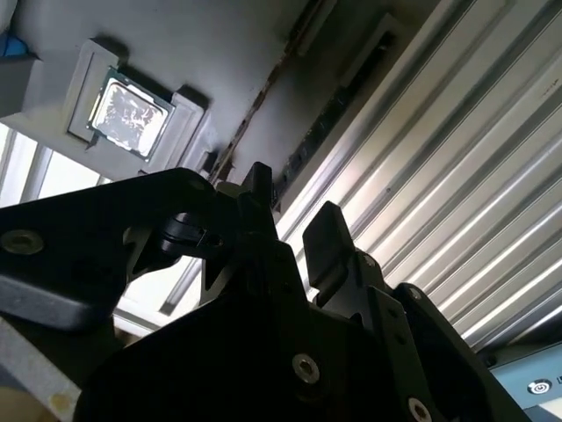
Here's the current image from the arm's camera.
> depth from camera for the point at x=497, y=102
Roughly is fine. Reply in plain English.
The point at x=497, y=102 is at a depth of 196 mm.
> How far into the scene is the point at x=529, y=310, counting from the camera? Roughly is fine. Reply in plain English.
The distance between the camera and the point at x=529, y=310 comes out to 272 mm.
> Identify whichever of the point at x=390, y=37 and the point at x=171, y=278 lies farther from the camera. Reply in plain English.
Between the point at x=390, y=37 and the point at x=171, y=278, the object deeper in the scene is the point at x=171, y=278.
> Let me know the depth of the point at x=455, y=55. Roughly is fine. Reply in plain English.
The camera sees the point at x=455, y=55 at a depth of 185 mm.
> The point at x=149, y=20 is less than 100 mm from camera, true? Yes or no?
no
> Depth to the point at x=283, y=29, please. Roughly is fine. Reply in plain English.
From where the picture was taken, the point at x=283, y=29 is about 171 mm away.
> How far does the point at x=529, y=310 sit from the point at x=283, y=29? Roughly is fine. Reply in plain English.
distance from the point at x=283, y=29 to the point at x=529, y=310 is roughly 278 mm
